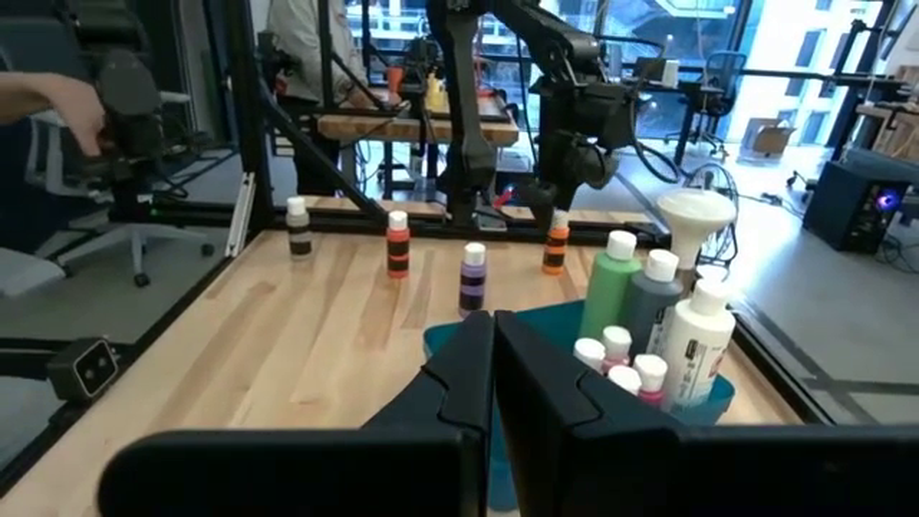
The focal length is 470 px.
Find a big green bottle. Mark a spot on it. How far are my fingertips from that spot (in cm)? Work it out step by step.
Where the fingertips would meet: pixel (502, 336), depth ≈ 10.9 cm
Big green bottle: pixel (618, 264), depth ≈ 48.0 cm
Ahead = object depth - fingertip depth = 48.0 - 10.9 = 37.1 cm
Right of the fingertips ≈ 15.6 cm
Down from the fingertips ≈ -1.0 cm
Straight-line distance = √(ahead² + right² + down²) = √(37.1² + 15.6² + (-1.0)²) = 40.3 cm
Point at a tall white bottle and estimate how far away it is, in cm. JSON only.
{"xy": [700, 329], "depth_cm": 39.0}
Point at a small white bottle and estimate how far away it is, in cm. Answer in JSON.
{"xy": [589, 346], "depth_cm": 41.2}
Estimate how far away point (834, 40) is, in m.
3.711
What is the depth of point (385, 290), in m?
0.677
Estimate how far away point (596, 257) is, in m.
0.498
